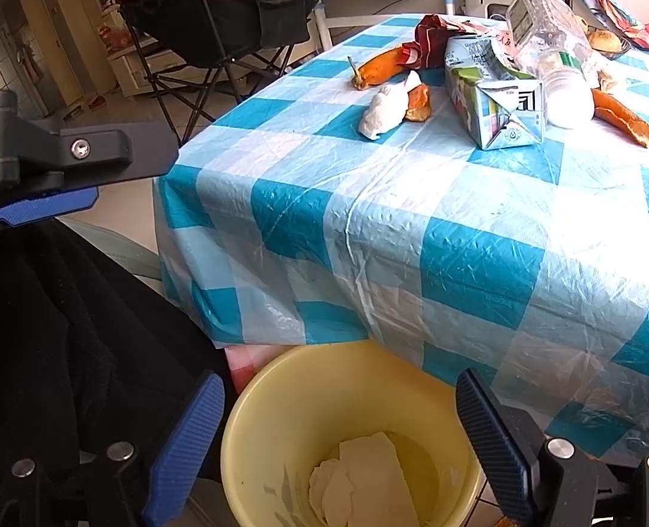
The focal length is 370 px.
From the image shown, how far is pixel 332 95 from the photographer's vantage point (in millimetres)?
297

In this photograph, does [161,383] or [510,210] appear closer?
[510,210]

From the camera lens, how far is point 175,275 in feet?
1.12

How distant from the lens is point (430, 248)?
0.16 m

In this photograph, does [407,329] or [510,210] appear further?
[407,329]

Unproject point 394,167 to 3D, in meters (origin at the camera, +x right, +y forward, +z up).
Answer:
(0.039, 0.200, 0.054)

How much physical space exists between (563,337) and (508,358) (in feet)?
0.15

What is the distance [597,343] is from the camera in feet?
0.45

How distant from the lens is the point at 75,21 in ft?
8.28

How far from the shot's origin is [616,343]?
0.13 metres

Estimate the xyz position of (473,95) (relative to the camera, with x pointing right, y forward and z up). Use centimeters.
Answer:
(8.2, 18.1, 9.6)

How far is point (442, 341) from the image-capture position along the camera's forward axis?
0.22 m

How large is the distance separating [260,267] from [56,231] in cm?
16.1

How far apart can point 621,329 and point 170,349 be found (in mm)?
318

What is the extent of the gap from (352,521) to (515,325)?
1.297 feet

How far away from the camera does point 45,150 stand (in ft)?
0.21

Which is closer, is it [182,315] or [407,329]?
[407,329]

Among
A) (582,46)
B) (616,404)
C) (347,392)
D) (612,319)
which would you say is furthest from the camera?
(347,392)

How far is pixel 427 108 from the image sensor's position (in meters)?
0.24

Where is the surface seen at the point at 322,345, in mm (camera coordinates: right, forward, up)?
(-2, 330, -74)

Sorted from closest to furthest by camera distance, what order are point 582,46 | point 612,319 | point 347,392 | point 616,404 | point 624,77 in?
point 612,319 < point 616,404 < point 582,46 < point 624,77 < point 347,392

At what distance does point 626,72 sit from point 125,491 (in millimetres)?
523

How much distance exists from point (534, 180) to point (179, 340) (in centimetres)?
30.7
